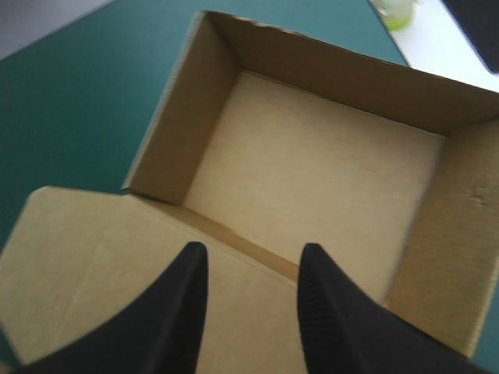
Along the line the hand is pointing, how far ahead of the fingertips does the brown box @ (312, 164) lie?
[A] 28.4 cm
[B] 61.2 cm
[A] 28.4 cm
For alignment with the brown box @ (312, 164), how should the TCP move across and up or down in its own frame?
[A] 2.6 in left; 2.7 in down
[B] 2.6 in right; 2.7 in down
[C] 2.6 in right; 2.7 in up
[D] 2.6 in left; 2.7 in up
[B] 2.6 in right; 2.7 in down
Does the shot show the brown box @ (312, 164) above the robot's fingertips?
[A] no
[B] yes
[B] yes
